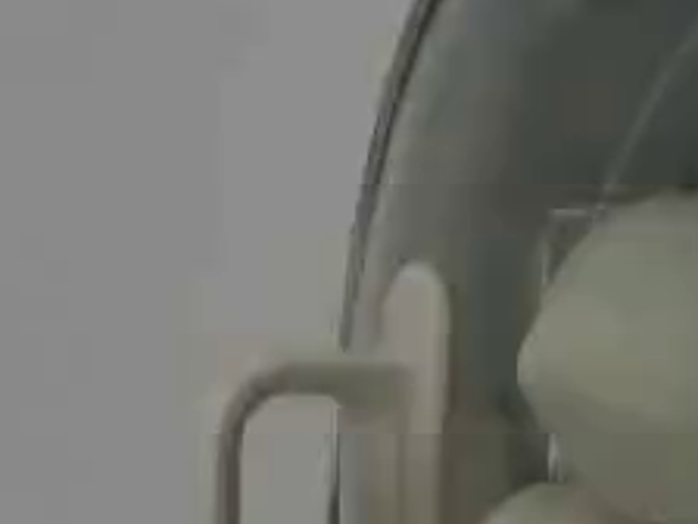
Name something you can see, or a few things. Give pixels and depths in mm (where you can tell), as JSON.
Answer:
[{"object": "steamed baozi", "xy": [680, 363], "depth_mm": 225}, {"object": "cover", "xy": [671, 141]}]

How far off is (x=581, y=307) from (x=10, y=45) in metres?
0.379

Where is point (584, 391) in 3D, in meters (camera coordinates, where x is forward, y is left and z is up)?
(0.236, -0.050, -0.029)

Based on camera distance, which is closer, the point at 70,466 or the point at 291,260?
the point at 70,466

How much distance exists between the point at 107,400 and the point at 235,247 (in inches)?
4.04

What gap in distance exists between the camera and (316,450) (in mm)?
527

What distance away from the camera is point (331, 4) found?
1.876 ft

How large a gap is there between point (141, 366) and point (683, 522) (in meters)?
0.323

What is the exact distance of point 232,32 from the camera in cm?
55.3

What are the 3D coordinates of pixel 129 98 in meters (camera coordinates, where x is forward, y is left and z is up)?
(0.531, 0.115, 0.085)

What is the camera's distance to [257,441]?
20.50 inches

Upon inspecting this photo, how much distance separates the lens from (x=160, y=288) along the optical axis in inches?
20.40

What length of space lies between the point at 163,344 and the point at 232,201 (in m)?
0.083

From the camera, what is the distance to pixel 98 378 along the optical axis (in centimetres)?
50.2

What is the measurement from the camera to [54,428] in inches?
19.36

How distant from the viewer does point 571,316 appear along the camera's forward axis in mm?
240

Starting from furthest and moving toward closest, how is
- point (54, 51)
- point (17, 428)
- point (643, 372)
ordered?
1. point (54, 51)
2. point (17, 428)
3. point (643, 372)
